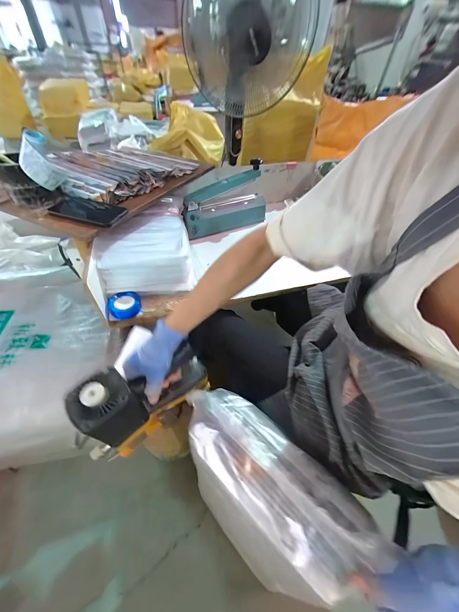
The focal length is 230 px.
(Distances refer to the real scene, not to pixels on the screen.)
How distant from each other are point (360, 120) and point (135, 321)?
3.647 ft

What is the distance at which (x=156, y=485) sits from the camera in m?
0.677

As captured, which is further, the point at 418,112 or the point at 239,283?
the point at 239,283

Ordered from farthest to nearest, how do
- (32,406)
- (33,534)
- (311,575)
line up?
1. (33,534)
2. (32,406)
3. (311,575)

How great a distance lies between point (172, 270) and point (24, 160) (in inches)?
15.04

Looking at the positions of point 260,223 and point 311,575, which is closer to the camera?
point 311,575

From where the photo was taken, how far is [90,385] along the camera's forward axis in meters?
0.297

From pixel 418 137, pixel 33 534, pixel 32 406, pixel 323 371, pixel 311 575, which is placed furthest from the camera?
pixel 33 534

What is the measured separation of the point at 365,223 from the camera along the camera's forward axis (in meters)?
0.222

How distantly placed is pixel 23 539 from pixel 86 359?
1.604 feet

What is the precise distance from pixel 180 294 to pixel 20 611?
804 millimetres

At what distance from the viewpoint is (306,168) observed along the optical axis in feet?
2.982

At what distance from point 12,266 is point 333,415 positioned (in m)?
1.370

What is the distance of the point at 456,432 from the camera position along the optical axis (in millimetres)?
163

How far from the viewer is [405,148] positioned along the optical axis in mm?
176

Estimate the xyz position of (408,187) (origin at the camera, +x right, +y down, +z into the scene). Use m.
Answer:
(0.142, -0.093, 0.181)

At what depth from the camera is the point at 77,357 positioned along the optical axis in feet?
1.985

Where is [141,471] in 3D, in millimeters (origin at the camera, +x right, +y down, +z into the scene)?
(-269, 507, 700)

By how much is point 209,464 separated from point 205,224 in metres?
0.642

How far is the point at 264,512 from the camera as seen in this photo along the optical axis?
12.98 inches

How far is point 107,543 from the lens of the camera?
0.600 meters

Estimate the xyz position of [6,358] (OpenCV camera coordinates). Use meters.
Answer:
(-0.597, 0.140, 0.613)

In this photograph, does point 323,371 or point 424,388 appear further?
point 323,371
